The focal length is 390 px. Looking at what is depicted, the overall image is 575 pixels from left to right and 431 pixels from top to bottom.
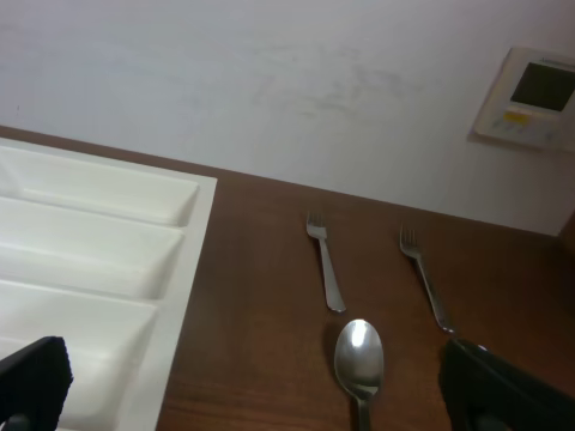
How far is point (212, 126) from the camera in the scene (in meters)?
0.582

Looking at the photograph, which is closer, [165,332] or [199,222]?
[165,332]

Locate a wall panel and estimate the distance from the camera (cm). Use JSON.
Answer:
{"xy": [540, 96], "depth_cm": 59.5}

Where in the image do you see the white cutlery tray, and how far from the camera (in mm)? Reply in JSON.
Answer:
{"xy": [191, 258], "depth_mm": 312}

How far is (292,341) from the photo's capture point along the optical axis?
334 mm

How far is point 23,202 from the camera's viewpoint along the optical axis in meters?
0.330

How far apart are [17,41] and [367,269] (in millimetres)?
561

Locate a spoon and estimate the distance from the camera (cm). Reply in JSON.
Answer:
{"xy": [359, 358], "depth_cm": 30.9}

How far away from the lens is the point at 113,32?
1.678 feet

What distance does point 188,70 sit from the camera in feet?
1.782

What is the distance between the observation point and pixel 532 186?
664 mm

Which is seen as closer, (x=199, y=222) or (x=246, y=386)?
(x=246, y=386)

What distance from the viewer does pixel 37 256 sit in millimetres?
340

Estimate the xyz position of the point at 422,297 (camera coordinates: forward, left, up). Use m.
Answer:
(0.443, -0.147, -0.090)

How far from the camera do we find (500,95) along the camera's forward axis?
58.9 cm

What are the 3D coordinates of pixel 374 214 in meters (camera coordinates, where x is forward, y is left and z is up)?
(0.604, -0.130, 0.001)

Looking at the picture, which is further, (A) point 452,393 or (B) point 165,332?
(B) point 165,332

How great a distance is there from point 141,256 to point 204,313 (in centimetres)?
8.1

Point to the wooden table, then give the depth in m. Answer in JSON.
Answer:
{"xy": [266, 229], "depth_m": 0.488}

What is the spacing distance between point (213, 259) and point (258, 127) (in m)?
0.259

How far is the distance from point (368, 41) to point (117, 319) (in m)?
0.481
